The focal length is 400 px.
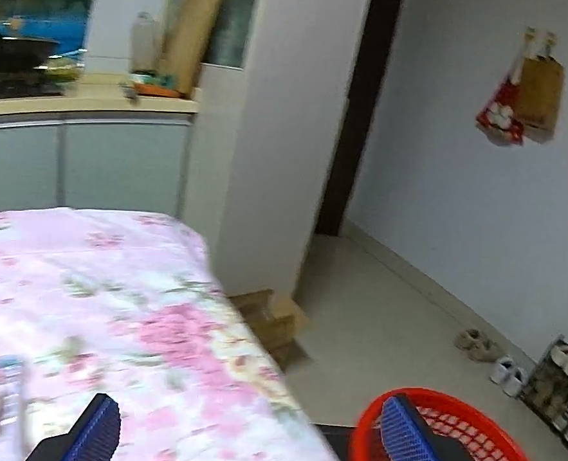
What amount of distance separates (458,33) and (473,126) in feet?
1.769

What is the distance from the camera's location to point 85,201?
1044 mm

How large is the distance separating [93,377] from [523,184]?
75.68 inches

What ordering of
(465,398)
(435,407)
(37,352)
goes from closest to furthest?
(37,352)
(435,407)
(465,398)

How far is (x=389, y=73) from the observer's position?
221.9 cm

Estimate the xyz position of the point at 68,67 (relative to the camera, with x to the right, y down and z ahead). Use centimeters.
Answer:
(-80.0, -66.8, 128.4)

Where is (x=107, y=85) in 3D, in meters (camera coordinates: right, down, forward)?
(-0.613, -0.546, 1.265)

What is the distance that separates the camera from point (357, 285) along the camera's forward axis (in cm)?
198.8

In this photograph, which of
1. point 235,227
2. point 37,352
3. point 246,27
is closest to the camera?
point 37,352

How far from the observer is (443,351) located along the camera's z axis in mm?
1622

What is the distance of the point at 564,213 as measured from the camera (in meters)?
1.470

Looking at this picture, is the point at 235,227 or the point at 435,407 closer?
the point at 435,407

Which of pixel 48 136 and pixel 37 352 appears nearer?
pixel 37 352

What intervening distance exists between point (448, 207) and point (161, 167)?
150.1 centimetres

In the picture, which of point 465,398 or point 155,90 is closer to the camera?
point 155,90

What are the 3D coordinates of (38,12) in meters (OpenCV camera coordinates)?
(-0.877, -0.881, 1.127)

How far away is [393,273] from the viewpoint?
225.6cm

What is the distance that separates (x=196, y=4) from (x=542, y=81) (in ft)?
4.752

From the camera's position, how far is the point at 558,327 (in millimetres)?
1482

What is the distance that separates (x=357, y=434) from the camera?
26.3 cm

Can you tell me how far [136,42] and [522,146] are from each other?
5.676 feet

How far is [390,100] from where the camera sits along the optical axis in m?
2.244

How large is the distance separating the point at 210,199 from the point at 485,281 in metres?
1.471
